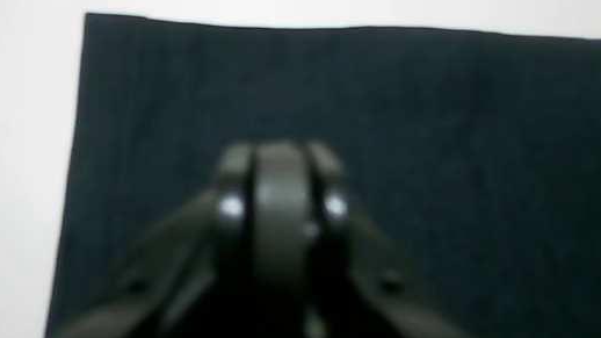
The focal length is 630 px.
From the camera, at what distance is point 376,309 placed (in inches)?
3.28

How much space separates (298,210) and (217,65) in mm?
133

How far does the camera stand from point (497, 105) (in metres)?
0.222

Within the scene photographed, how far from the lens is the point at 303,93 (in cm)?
22.1

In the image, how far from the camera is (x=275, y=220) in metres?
0.101

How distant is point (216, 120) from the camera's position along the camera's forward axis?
0.699 ft

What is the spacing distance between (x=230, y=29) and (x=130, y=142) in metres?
0.057

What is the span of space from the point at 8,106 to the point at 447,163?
0.147 metres

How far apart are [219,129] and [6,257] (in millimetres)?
78

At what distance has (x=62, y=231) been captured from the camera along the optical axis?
0.619 feet

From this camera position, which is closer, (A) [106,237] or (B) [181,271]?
(B) [181,271]

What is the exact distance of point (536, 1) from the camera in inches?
9.72

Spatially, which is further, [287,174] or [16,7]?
[16,7]

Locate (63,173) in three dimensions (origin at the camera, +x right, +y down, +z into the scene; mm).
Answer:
(-76, 2, 199)

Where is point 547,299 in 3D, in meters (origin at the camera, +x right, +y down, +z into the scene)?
(0.073, 0.039, 0.189)

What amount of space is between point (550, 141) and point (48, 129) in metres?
0.167

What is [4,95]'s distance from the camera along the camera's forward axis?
0.696 ft

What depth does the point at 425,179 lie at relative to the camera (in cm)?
20.8

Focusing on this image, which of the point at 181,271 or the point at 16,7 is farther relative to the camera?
the point at 16,7

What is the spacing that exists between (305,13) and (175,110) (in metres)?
0.062

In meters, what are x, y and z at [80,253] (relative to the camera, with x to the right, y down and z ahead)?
(-0.066, 0.026, 0.185)
